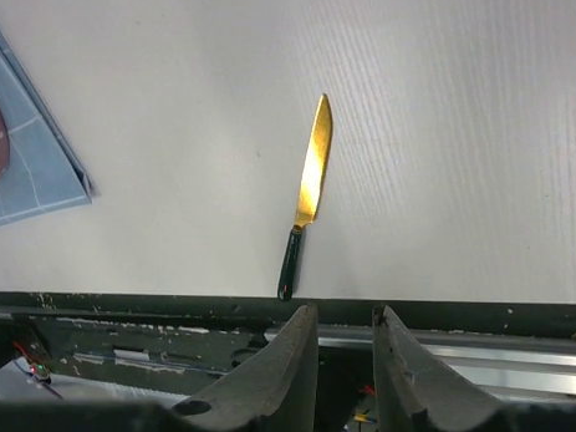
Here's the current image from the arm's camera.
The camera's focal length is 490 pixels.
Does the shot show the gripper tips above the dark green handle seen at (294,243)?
no
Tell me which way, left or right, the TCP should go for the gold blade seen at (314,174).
left
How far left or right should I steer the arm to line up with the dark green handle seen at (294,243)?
left 4.5 cm
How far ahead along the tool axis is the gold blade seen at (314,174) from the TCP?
20.1 cm
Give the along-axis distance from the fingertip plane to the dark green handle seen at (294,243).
18.5 cm
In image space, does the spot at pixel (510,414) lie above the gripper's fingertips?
no
